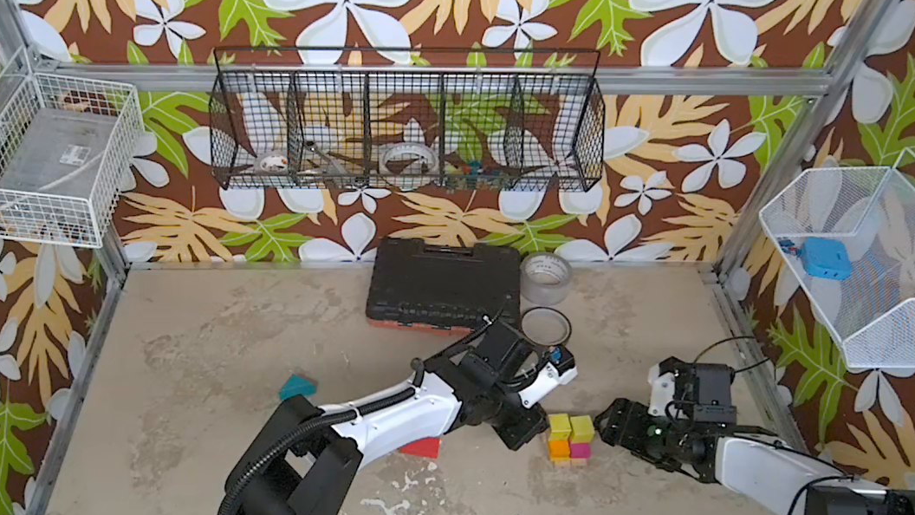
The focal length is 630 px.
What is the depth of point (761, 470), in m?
0.61
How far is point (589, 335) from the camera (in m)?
1.13
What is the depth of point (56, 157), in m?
0.88
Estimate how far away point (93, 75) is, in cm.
93.0
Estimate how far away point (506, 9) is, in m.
0.88
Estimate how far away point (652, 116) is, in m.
1.01
